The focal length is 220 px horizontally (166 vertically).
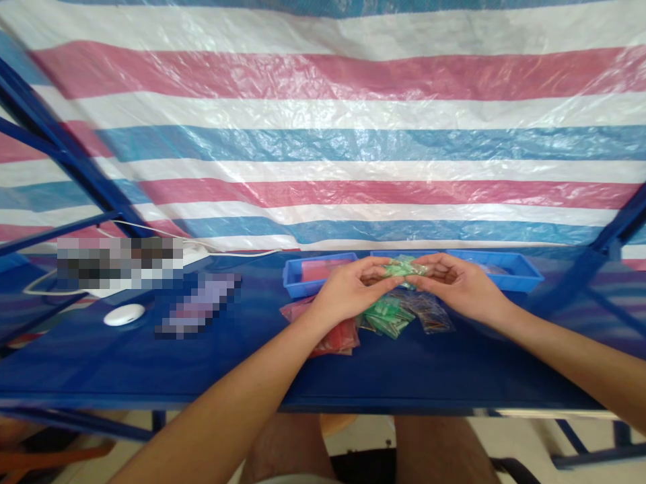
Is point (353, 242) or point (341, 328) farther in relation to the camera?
point (353, 242)

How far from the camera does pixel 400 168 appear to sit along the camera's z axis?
0.466m

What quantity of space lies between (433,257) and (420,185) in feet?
0.904

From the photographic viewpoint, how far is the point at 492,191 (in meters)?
0.471

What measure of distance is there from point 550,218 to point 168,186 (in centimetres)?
92.9

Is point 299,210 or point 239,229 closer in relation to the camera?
point 299,210

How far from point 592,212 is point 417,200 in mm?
394

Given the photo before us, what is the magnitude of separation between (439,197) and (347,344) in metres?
0.456

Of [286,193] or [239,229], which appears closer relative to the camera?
[286,193]

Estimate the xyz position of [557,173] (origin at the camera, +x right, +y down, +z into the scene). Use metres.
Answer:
(0.491, -0.191, 0.393)

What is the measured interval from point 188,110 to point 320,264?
0.435m

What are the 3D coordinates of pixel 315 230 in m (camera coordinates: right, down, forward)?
(-0.016, -0.041, 0.584)

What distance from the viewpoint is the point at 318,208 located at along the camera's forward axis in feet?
1.808

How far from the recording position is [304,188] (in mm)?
525

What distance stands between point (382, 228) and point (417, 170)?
0.640 feet

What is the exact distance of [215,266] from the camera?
677 mm

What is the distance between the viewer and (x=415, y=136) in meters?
0.435

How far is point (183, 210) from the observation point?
626 mm

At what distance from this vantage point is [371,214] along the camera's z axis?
21.34 inches

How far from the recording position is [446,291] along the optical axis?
0.265m

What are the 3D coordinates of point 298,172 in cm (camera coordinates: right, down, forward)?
(-5.0, -20.6, 50.5)
